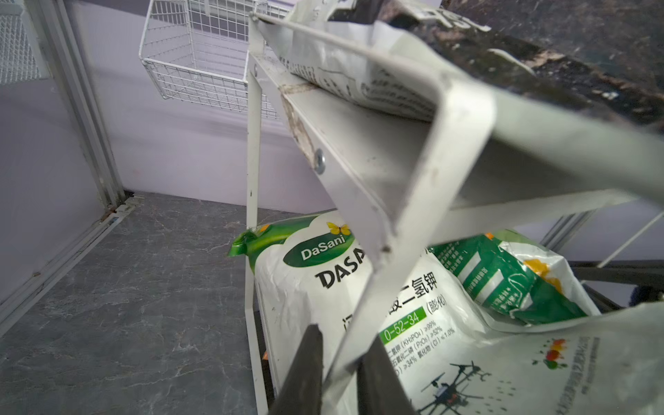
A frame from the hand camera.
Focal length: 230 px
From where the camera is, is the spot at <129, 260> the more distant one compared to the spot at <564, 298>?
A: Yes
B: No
A

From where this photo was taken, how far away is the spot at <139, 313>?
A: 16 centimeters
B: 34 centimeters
B

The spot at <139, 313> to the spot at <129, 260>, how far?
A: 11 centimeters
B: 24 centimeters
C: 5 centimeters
A

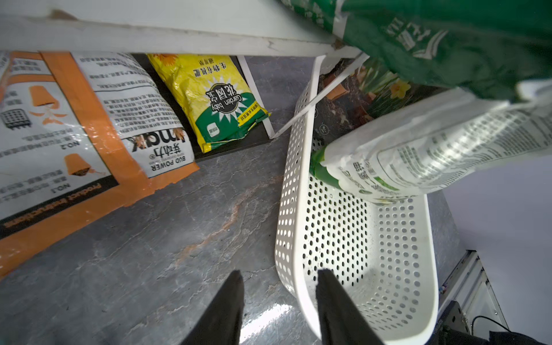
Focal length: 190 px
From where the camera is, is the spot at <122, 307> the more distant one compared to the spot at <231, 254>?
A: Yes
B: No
B

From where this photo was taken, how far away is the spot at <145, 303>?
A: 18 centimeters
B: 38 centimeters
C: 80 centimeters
A

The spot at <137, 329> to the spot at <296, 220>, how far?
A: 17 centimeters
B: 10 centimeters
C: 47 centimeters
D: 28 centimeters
A

